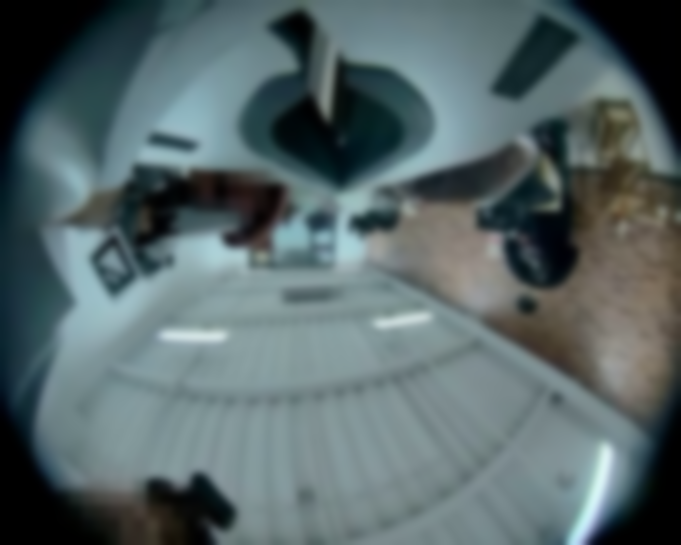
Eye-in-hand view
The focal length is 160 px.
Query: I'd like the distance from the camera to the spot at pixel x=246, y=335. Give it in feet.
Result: Roughly 9.4 ft from the viewpoint.
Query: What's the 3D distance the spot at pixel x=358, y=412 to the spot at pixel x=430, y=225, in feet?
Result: That's roughly 13.5 ft.
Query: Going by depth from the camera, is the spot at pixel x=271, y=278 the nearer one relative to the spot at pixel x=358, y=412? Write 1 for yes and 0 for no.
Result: 0
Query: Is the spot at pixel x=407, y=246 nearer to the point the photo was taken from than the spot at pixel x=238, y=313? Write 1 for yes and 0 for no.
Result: 0
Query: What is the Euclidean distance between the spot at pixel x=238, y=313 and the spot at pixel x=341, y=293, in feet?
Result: Best guess: 9.4 ft.
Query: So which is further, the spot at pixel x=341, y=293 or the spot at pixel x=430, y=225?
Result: The spot at pixel x=341, y=293 is further away.
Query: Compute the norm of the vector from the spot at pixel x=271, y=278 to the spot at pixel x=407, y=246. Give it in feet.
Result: About 14.1 ft, straight-line.
